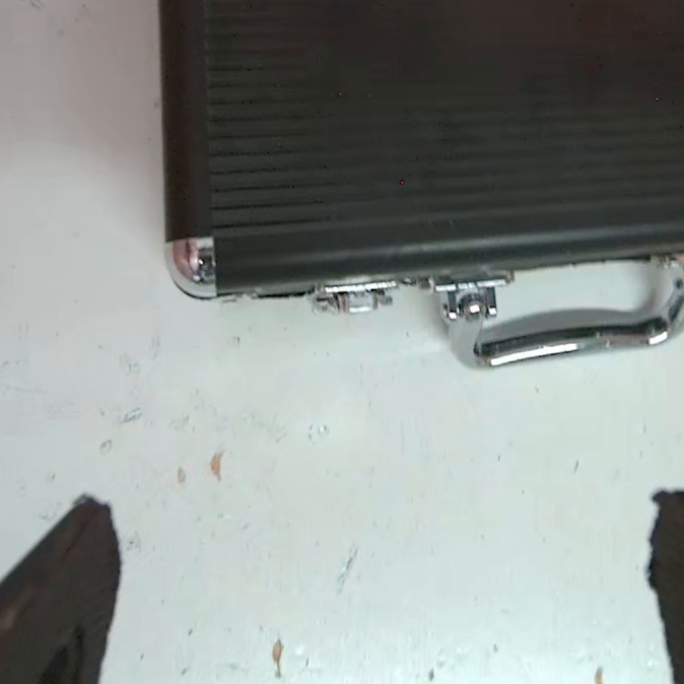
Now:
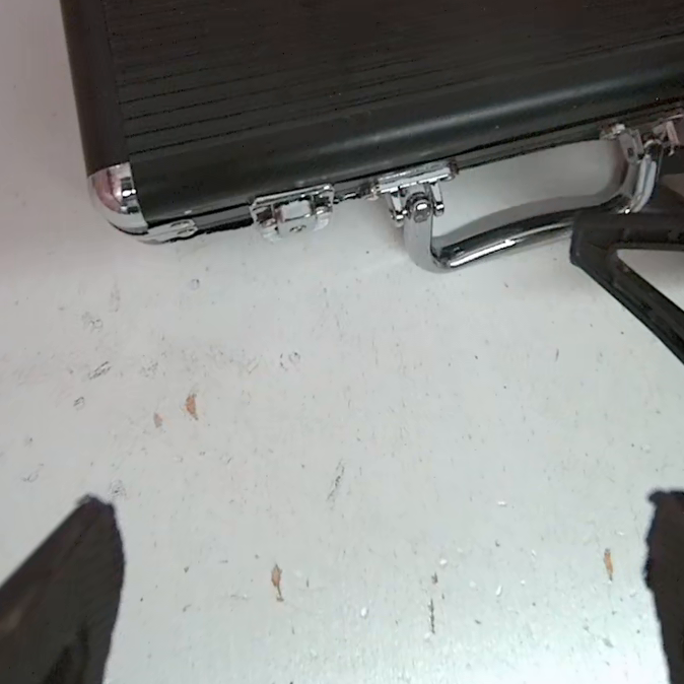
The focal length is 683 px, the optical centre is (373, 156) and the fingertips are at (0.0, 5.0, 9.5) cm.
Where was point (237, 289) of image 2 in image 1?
[277, 354]
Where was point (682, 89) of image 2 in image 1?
out of view
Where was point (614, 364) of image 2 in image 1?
[629, 485]
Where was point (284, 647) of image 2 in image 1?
out of view
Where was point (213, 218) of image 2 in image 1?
[275, 292]
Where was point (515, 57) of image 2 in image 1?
[591, 185]
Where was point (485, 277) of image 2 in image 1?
[518, 379]
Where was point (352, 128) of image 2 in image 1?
[430, 232]
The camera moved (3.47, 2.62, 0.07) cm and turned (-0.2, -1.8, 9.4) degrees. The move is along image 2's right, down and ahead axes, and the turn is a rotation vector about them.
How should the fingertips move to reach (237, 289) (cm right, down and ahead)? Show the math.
In image 1: (277, 354)
Lens distortion: small
Without the rotation = (277, 354) rotated by (0.2, 1.8, -9.4) degrees = (332, 362)
Parallax in x = 332 - 237 = 95 px
Pixels from centre = 332 - 373 = -41 px
Depth = (focal length × move right - pixels from centre × move ahead) / parallax = (683 × 3.47 - (-41) × 0.07) / 95 = (2370.01 - (-2.87)) / 95 = 2372.88 / 95 = 25.0 cm
Right of the camera ≈ -5.0 cm
Down from the camera ≈ 4.6 cm
From the fingertips = (right, down, depth) - fingertips = (-5.0, 4.6, 25.0) - (0.0, 5.0, 9.5) = (-5.0, -0.4, 15.5) cm
Would closing now pinch that exact spot? no
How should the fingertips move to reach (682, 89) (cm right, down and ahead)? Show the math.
In image 1: out of view, so can't triangulate
Depth by eye ≈ 23.3 cm
Right of the camera ≈ 10.5 cm
Down from the camera ≈ -2.1 cm
From the fingertips = (right, down, depth) - fingertips = (10.5, -2.1, 23.3) - (0.0, 5.0, 9.5) = (10.5, -7.1, 13.8) cm
Would closing now pinch that exact spot? no
